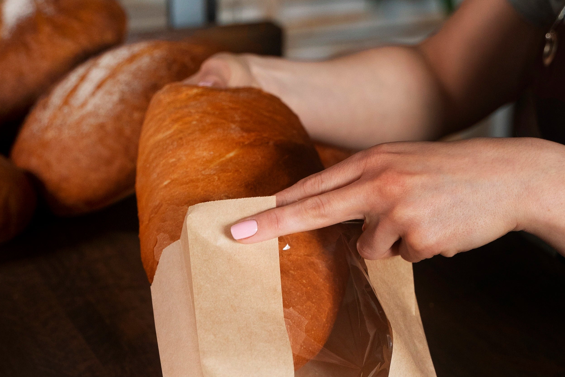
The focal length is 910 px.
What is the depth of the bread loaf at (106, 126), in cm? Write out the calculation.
Edge pixels: (160, 40), (60, 214)
Real size ≈ 25.0 cm
Size in pixels = √((160 − 60)² + (214 − 40)²) = 201 px
Depth = focal length × real size / size in pixels = 910 × 25.0 / 201 = 113.2 cm
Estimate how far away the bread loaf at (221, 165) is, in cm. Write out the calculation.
Edge pixels: (294, 113), (294, 366)
Real size ≈ 23.5 cm
Size in pixels = 366 − 113 = 253 px
Depth = focal length × real size / size in pixels = 910 × 23.5 / 253 = 84.5 cm
